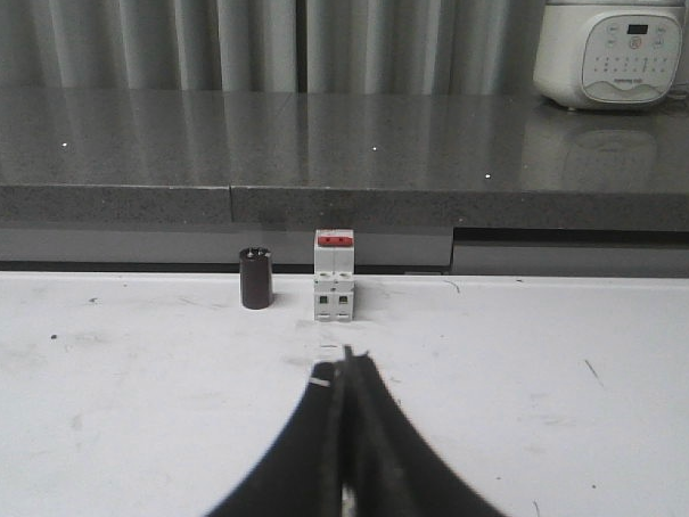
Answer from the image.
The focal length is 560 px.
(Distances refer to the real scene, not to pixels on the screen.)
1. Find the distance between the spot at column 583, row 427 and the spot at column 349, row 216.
28 cm
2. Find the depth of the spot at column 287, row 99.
105 cm
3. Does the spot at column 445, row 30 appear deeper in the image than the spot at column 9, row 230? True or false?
True
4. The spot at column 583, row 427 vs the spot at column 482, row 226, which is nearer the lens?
The spot at column 583, row 427
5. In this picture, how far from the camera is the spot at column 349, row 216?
56 cm
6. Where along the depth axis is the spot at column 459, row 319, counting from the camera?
52 cm
